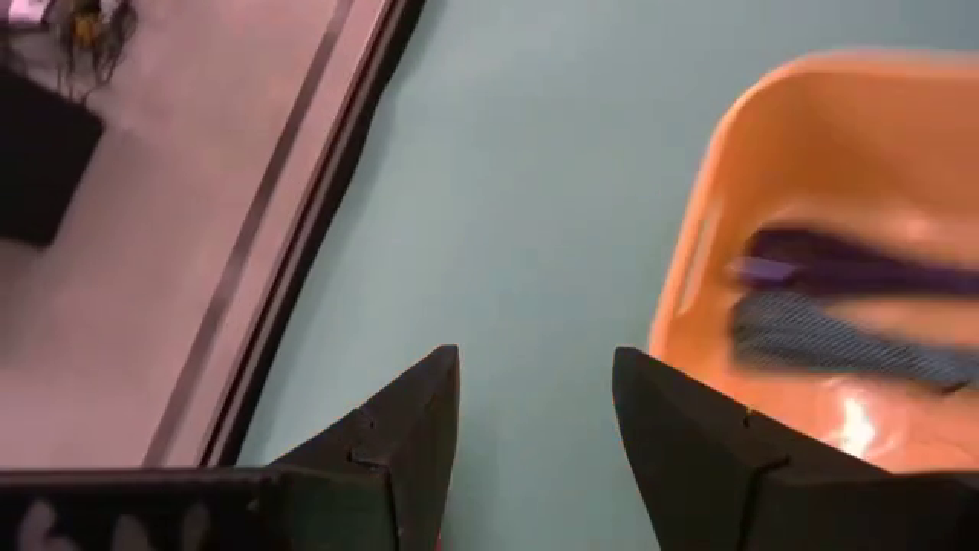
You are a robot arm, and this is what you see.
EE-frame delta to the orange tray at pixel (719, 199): right: 7.5 cm / up: 2.1 cm / forward: 8.9 cm
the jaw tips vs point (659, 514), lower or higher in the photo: higher
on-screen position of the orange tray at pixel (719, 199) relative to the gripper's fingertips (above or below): above
